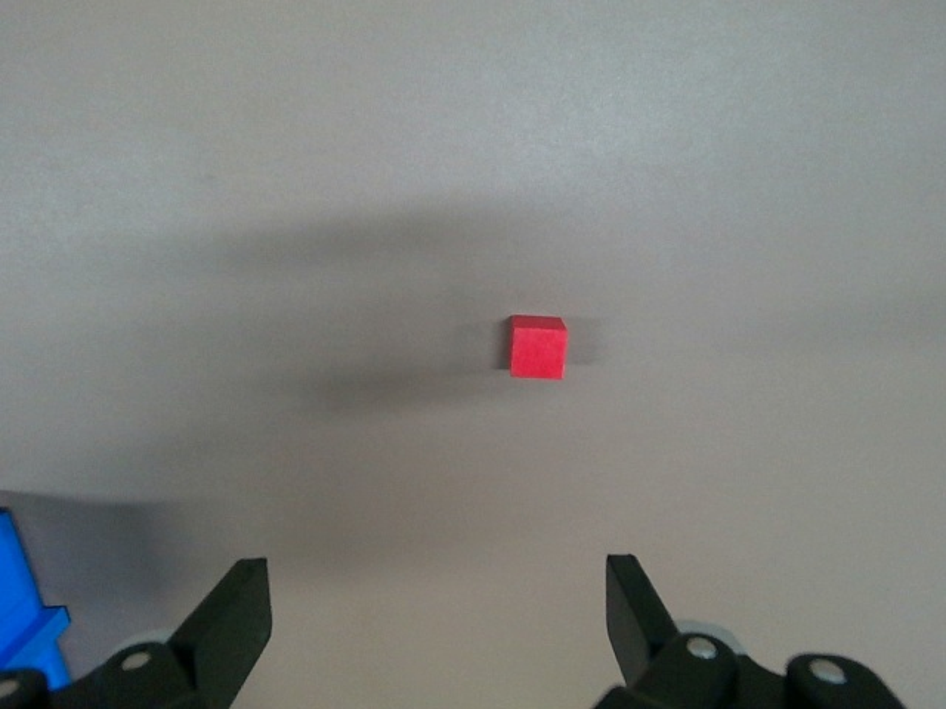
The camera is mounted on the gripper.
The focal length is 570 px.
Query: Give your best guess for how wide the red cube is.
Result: ~38 mm.
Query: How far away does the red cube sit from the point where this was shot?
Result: ~380 mm.
